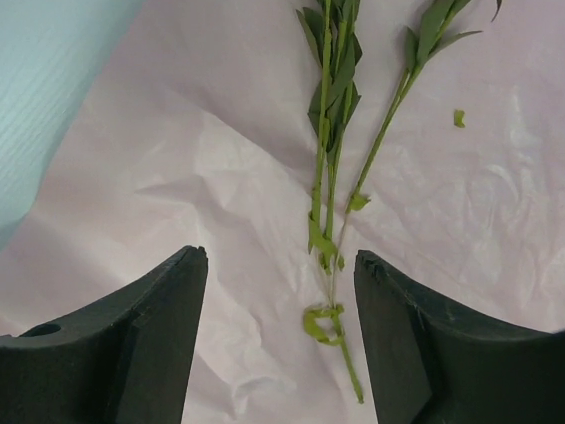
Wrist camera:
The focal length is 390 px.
Tell me the distance from the viewpoint to point 560,239. Answer in m. Answer in a sentence. -> From the viewpoint of this photo, point 560,239 is 0.312 m away.
Please compare point 261,168 and point 504,264 and say which is nearer to the camera. Answer in a sentence. -> Checking point 261,168 against point 504,264, the one with less depth is point 261,168.
Can you tell how far point 202,183 is from the camera? Answer in m. Answer in a sentence. -> Point 202,183 has a depth from the camera of 0.241 m.
How far away from the viewer does point 381,227 sit? Answer in m. Answer in a sentence. -> Point 381,227 sits 0.283 m from the camera.
